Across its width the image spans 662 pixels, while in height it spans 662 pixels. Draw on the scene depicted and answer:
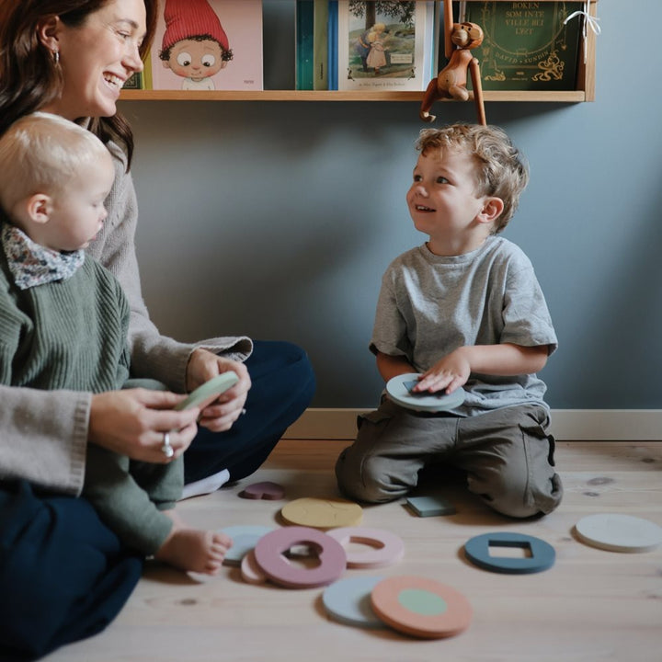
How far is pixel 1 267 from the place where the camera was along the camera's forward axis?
1.13 metres

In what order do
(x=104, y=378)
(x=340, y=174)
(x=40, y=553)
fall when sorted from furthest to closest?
1. (x=340, y=174)
2. (x=104, y=378)
3. (x=40, y=553)

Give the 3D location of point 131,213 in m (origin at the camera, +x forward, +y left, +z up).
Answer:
(1.52, 0.38, 0.22)

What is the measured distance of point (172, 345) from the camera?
1.39m

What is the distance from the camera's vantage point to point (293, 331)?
186 cm

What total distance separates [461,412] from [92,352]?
0.72 m

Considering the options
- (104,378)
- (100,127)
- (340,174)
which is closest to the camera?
(104,378)

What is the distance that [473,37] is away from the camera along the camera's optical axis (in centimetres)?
157

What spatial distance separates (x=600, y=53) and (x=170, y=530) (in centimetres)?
133

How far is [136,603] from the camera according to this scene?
44.2 inches

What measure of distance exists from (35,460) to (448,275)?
888 mm

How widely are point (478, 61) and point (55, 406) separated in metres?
1.14

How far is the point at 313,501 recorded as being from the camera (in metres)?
1.48

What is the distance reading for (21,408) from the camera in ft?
3.49

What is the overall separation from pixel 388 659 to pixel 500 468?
53 centimetres

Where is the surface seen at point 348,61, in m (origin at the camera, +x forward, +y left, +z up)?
(1.65, -0.04, 0.56)

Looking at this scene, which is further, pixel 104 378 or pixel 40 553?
pixel 104 378

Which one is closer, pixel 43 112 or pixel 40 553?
pixel 40 553

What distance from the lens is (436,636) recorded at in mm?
1036

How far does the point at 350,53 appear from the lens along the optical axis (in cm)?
165

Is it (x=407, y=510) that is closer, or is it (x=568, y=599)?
(x=568, y=599)

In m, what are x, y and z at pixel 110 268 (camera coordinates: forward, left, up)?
(1.47, 0.41, 0.12)

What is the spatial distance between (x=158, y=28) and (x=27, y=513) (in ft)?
3.48
